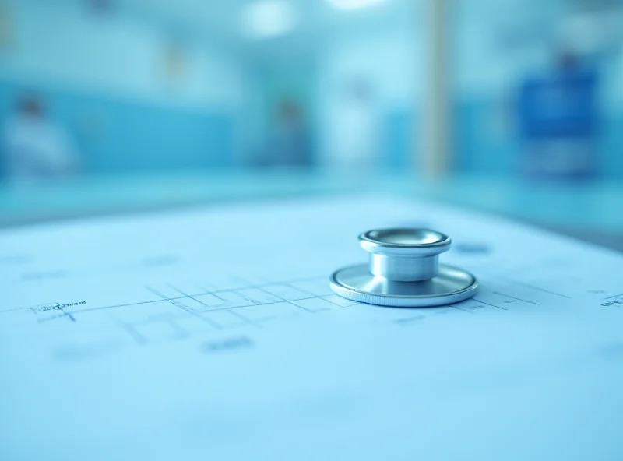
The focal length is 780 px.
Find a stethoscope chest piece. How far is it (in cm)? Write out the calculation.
Pixel: (404, 271)
Edges: (336, 271), (474, 277)
Span in the image = √((474 - 336)² + (277 - 271)²) = 138 px
True span ≈ 4.3 cm
Distance = focal length × true span / span in the image = 780 × 4.3 / 138 = 24.3 cm
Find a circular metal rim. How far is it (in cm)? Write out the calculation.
Pixel: (403, 298)
Edges: (332, 289), (475, 293)
Span in the image = √((475 - 332)² + (293 - 289)²) = 143 px
True span ≈ 4.4 cm
Distance = focal length × true span / span in the image = 780 × 4.4 / 143 = 24.0 cm
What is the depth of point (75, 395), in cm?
18.7
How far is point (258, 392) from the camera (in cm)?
18.7
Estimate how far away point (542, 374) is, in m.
0.20
